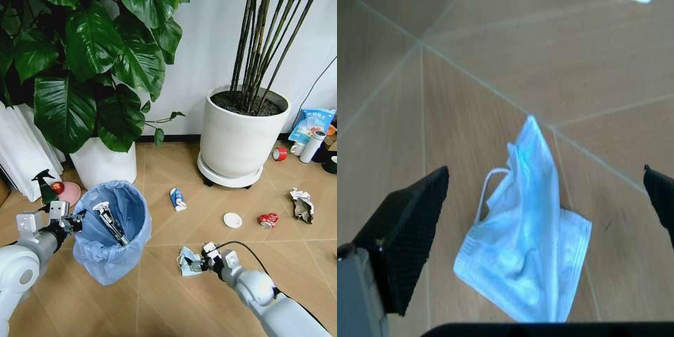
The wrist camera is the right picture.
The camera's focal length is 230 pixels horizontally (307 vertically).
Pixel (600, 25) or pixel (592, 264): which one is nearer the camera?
Pixel (592, 264)

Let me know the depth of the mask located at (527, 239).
18.2 cm

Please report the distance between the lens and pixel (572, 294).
18.6 cm

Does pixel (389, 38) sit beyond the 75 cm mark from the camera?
Nope

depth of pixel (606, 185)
22.4 cm

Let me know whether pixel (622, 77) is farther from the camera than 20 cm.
Yep

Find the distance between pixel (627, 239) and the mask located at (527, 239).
10.2 cm

